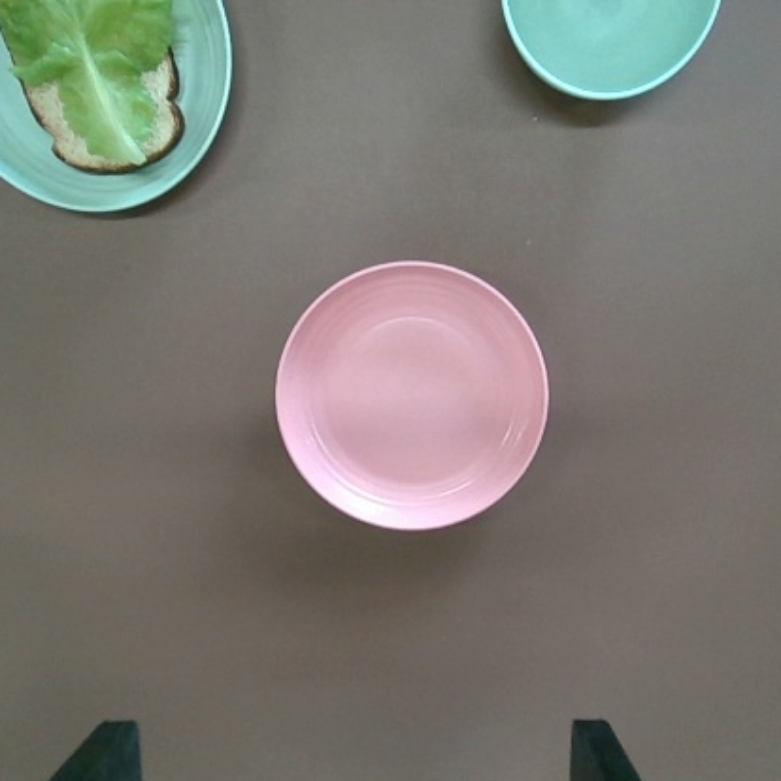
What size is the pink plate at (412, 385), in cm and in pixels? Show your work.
True span: about 19.6 cm
Opposite edges: (317, 490), (506, 301)
Span in pixels = sqrt((506 - 317)^2 + (490 - 301)^2) = 267 px
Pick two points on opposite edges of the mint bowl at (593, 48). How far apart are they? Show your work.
True span: about 11.0 cm
Opposite edges: (517, 49), (697, 49)
Span in pixels = 697 - 517 = 180 px
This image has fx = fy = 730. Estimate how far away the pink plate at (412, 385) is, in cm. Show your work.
Distance from the camera = focal length * true span / span in pixels = 730 * 19.6 / 267 = 53.6 cm
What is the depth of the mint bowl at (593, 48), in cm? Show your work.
Distance from the camera = focal length * true span / span in pixels = 730 * 11.0 / 180 = 44.6 cm
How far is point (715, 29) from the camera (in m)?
0.488
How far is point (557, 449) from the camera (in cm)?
56.6
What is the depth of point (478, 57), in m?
0.495
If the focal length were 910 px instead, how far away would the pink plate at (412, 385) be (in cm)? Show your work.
Distance from the camera = focal length * true span / span in pixels = 910 * 19.6 / 267 = 66.8 cm
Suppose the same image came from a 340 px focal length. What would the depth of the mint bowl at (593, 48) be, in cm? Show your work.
Distance from the camera = focal length * true span / span in pixels = 340 * 11.0 / 180 = 20.8 cm
